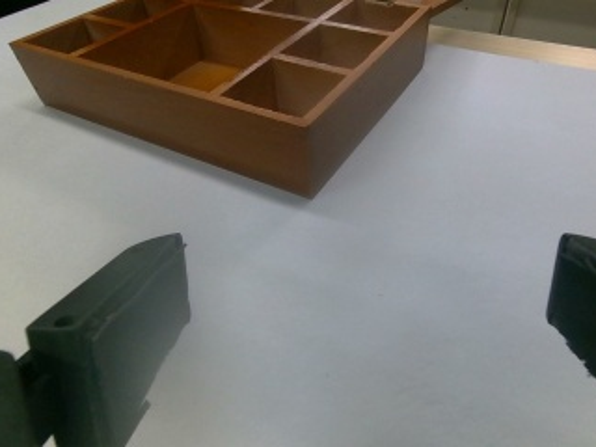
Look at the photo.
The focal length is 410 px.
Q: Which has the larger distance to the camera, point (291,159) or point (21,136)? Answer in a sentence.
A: I think point (21,136).
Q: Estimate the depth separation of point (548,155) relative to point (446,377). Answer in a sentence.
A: Point (548,155) sits 0.087 m further back.
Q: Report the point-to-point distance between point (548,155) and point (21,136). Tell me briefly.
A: Looks like 0.373 m.
